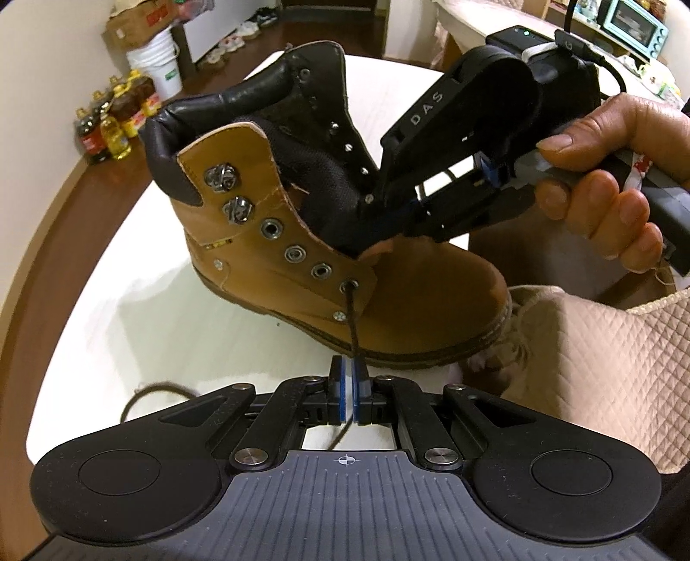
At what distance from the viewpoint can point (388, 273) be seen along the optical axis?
237mm

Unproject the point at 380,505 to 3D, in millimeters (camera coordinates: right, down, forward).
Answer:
(6, 38, 46)

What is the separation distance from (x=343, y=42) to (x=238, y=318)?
2368 mm

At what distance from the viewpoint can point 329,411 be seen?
0.316ft

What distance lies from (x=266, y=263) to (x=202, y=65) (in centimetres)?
227.9

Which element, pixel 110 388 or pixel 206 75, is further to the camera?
pixel 206 75

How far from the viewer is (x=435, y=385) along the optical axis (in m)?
0.255

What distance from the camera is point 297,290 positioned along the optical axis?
0.664 ft

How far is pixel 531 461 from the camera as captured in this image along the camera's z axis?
52 mm

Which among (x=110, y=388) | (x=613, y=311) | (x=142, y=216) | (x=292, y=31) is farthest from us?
(x=292, y=31)

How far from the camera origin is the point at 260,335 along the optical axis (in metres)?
0.277

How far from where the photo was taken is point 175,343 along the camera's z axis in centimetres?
26.9

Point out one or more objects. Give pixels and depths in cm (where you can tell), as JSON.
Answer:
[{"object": "dark brown lace", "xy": [352, 323]}, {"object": "white table", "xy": [130, 324], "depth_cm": 27.4}, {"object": "tan leather boot", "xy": [410, 294], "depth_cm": 23.6}, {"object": "white bucket", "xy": [160, 69], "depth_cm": 135.4}, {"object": "table stand oil bottles", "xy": [112, 125], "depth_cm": 116.8}]

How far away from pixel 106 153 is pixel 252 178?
179.1cm

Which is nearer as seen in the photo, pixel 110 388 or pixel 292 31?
pixel 110 388

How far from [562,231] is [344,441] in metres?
1.423

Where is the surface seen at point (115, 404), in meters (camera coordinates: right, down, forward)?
(-0.219, 0.115, 0.236)

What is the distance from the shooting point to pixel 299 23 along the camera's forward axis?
6.918ft
